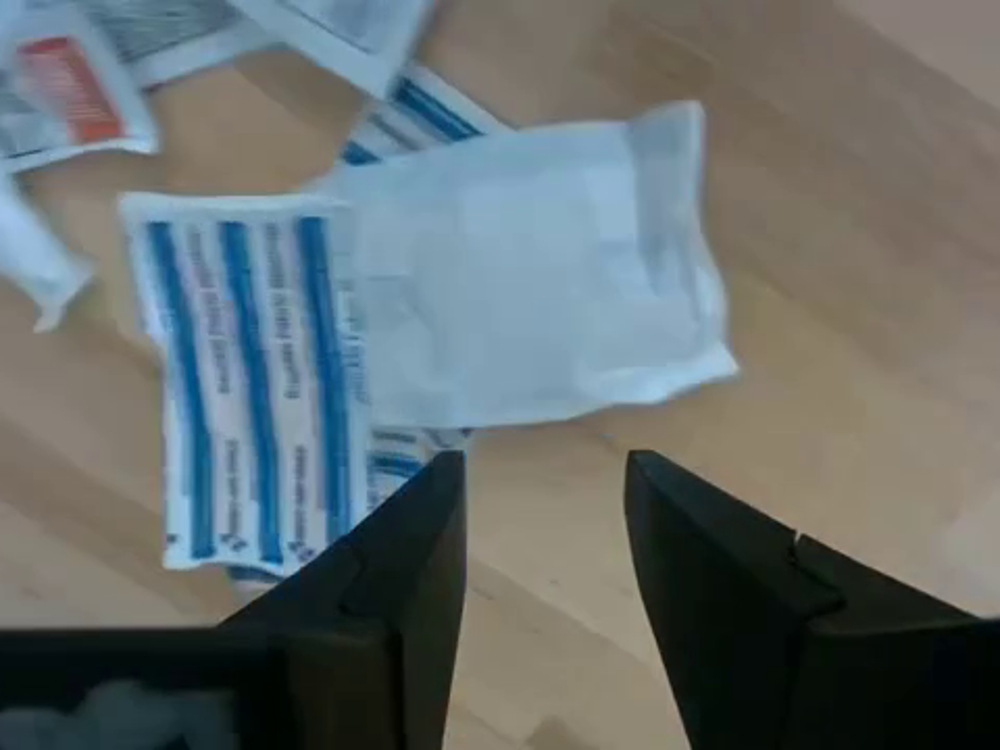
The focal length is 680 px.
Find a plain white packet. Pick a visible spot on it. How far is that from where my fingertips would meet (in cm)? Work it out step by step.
Where the fingertips would meet: pixel (562, 491), depth ≈ 10.9 cm
Plain white packet: pixel (544, 298), depth ≈ 13.5 cm
Forward = object depth - fingertip depth = 13.5 - 10.9 = 2.6 cm
Right of the fingertips ≈ -0.1 cm
Down from the fingertips ≈ -3.4 cm
Straight-line distance = √(forward² + right² + down²) = √(2.6² + (-0.1)² + (-3.4)²) = 4.3 cm
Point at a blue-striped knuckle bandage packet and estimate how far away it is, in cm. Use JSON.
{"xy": [238, 259], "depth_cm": 14.8}
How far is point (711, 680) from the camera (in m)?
0.078
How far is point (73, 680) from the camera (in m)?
0.034
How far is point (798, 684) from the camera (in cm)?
6.1
